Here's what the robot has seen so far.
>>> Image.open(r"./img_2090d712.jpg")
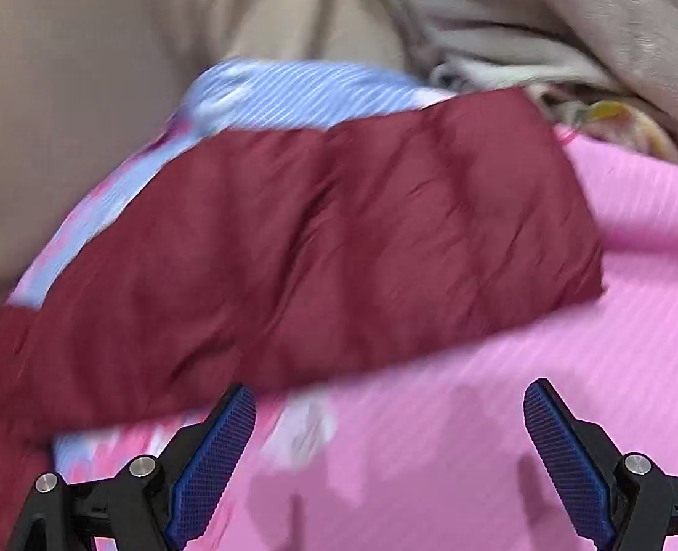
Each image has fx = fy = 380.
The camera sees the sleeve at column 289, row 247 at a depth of 0.181 m.
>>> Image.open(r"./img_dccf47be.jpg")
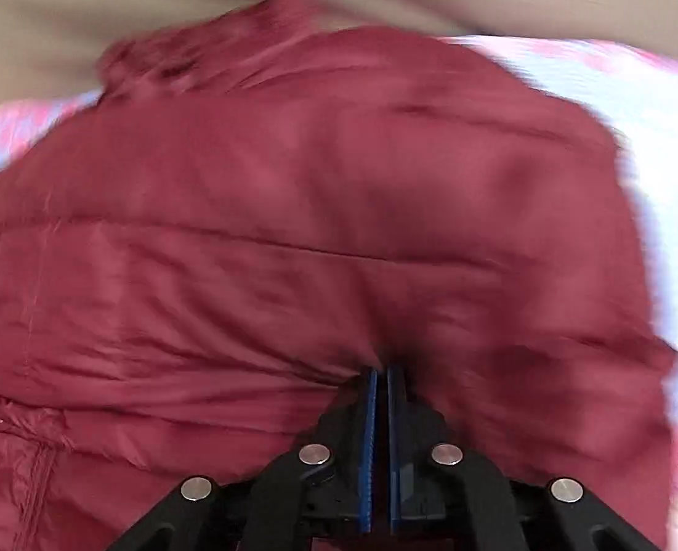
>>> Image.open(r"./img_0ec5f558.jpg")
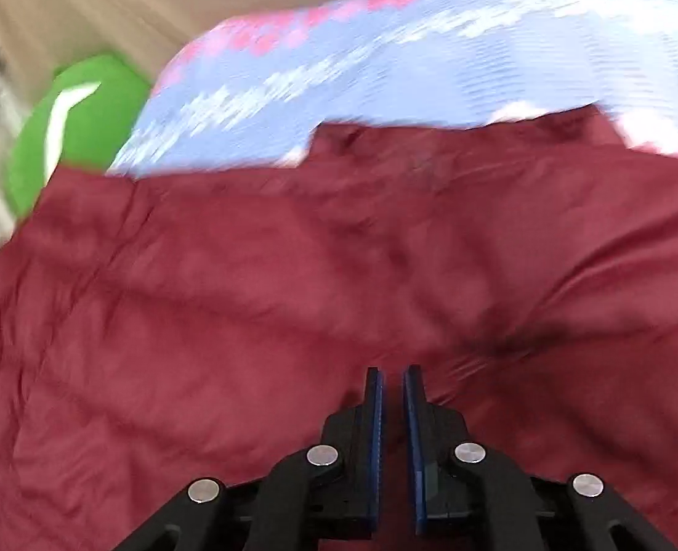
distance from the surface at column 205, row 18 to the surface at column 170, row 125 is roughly 0.165 m
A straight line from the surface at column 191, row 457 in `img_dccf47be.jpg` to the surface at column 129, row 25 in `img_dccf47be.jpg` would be 0.398 m long.
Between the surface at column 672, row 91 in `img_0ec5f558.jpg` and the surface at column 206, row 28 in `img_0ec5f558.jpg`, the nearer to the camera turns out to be the surface at column 672, row 91 in `img_0ec5f558.jpg`.
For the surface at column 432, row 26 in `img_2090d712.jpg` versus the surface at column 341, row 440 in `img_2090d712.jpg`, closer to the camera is the surface at column 341, row 440 in `img_2090d712.jpg`.
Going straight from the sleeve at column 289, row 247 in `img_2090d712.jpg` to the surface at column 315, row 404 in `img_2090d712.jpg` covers 0.073 m.
